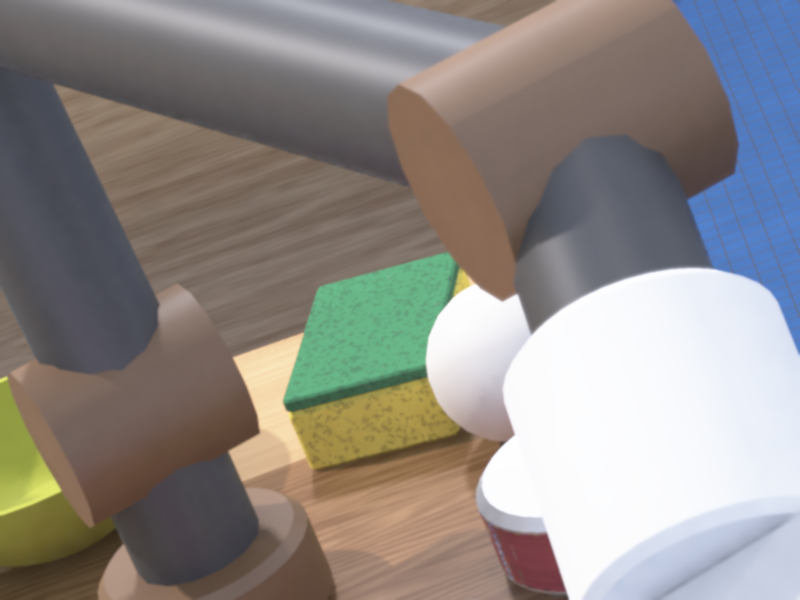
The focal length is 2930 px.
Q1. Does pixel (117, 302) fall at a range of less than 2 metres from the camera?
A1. Yes.

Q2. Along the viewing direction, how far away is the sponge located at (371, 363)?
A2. The sponge located at (371, 363) lies at roughly 1.186 metres from the camera.

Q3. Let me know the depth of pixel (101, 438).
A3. By my estimate, pixel (101, 438) is 1.040 metres from the camera.

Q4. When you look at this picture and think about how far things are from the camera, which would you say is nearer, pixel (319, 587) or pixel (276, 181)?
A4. Looking at pixel (319, 587) and pixel (276, 181), what sits nearer the lens is pixel (319, 587).

